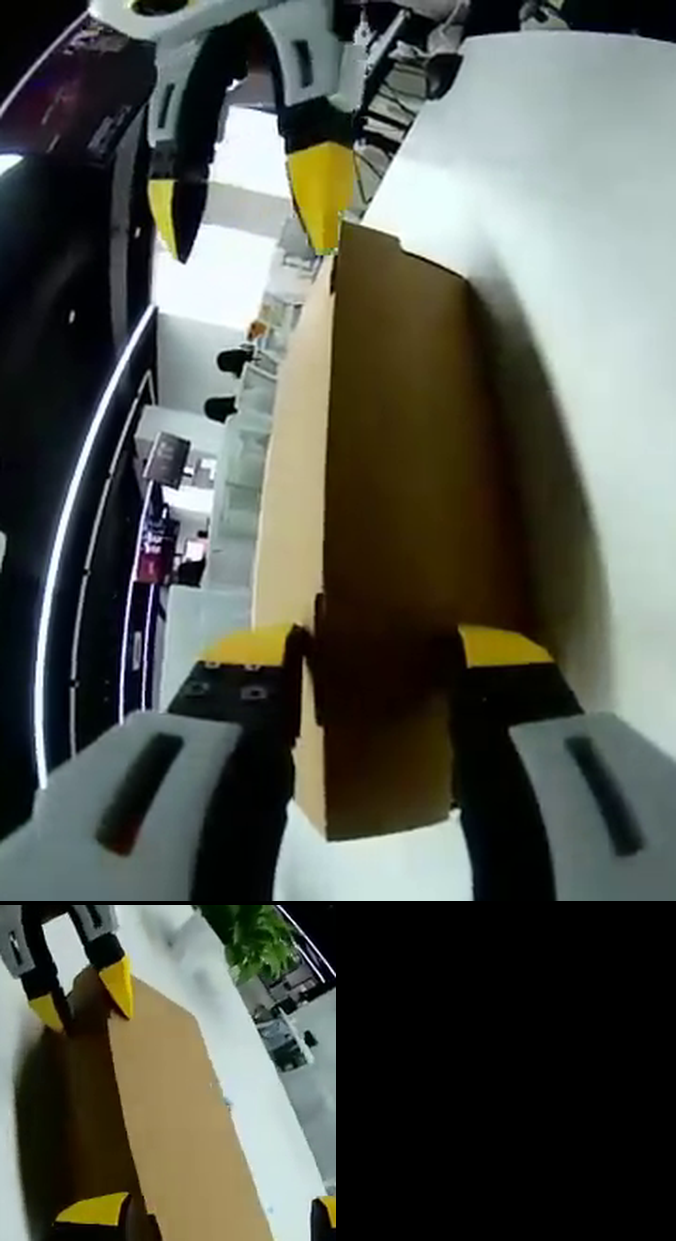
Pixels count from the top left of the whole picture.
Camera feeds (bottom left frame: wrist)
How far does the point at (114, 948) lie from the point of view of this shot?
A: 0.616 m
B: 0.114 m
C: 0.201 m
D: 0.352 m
C
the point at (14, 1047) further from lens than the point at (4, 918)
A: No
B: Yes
B
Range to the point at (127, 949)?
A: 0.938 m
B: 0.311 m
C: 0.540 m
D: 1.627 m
C
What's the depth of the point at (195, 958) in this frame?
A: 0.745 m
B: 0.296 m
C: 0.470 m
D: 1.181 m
A
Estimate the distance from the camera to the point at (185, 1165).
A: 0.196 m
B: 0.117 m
A
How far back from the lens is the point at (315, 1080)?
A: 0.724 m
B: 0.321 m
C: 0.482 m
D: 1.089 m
D
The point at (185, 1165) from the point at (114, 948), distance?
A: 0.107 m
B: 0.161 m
B
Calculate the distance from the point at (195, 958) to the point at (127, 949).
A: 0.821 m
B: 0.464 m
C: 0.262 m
C
